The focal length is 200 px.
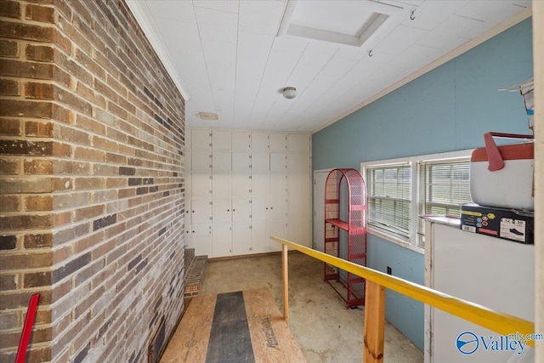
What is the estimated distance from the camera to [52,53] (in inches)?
29.0

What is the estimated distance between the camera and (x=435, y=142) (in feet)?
6.56

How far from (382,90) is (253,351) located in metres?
3.28

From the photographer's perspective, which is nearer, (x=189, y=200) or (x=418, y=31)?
(x=418, y=31)

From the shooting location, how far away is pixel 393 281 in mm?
864

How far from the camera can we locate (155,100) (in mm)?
1746

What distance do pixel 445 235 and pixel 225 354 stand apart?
201 cm

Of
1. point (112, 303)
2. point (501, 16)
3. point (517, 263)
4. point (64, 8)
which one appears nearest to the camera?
point (64, 8)

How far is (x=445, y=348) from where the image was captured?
1.24 meters

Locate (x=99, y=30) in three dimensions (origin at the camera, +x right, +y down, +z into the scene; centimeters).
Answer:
(-88, -77, 101)

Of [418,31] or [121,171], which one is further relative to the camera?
[418,31]

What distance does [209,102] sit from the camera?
3.01 m

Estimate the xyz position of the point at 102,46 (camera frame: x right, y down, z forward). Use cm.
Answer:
(-88, -70, 103)

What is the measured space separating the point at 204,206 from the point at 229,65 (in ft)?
10.9

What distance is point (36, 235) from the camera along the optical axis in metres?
0.72

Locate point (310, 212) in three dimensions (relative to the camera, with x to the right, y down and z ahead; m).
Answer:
(1.01, 0.80, 5.17)

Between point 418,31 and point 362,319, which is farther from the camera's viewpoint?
point 362,319

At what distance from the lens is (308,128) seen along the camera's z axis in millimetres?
4652

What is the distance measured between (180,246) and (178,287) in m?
0.47

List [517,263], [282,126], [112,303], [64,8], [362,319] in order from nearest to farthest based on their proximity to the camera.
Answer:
[64,8], [517,263], [112,303], [362,319], [282,126]

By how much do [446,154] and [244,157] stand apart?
3.73 m

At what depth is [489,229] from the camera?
1.03 meters

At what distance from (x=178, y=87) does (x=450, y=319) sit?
126 inches
